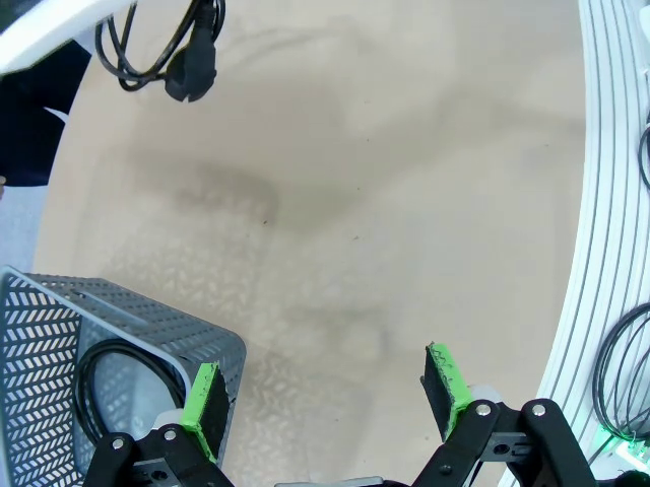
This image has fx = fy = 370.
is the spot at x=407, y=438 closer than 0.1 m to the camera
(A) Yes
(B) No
(B)
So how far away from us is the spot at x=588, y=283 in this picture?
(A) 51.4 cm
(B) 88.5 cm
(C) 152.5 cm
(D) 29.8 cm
(D)
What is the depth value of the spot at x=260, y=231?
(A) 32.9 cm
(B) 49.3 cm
(A)
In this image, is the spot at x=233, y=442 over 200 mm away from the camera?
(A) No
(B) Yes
(B)
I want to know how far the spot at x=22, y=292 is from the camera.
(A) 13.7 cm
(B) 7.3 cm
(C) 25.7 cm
(C)
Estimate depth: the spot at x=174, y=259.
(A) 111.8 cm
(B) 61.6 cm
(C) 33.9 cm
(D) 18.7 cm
(C)
